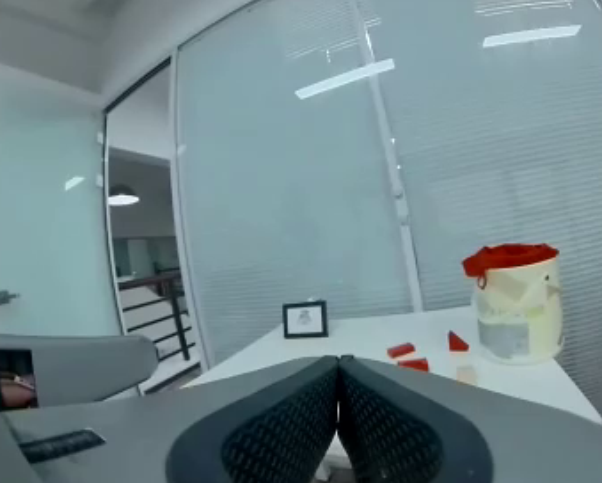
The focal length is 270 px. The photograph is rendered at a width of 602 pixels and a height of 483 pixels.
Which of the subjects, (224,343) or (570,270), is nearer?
(570,270)

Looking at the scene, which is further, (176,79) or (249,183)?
(176,79)

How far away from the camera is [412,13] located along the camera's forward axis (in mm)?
750

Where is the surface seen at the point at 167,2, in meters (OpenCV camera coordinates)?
(-1.000, -1.617, 1.391)

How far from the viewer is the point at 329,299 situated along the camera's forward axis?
3.185 ft

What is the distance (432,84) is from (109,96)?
217.6 cm

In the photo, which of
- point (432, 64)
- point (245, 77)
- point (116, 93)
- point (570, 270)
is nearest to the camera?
point (570, 270)

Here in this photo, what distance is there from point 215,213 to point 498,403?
4.006 ft

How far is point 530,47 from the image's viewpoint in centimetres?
57.1

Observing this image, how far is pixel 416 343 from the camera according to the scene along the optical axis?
57.3 centimetres

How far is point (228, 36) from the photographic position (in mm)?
1141

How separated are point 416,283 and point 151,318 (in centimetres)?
223.3

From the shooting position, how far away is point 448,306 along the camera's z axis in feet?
2.562

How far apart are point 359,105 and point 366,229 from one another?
45.5 centimetres

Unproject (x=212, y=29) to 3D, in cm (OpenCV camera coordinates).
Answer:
(-52.2, -113.0, 119.1)

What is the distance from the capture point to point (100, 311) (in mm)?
1591

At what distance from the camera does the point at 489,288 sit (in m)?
0.384
